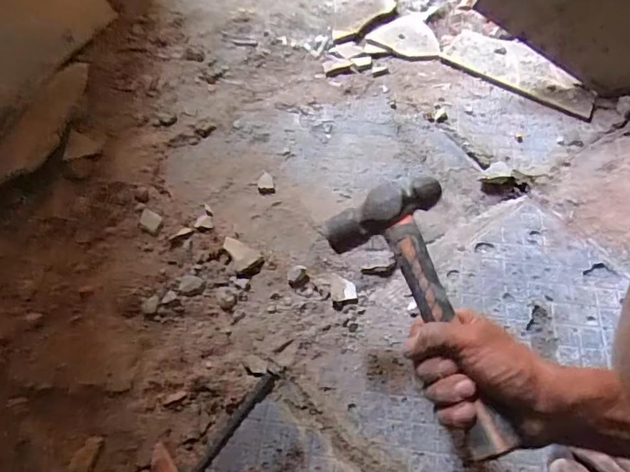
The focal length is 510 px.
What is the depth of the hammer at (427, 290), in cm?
43.3
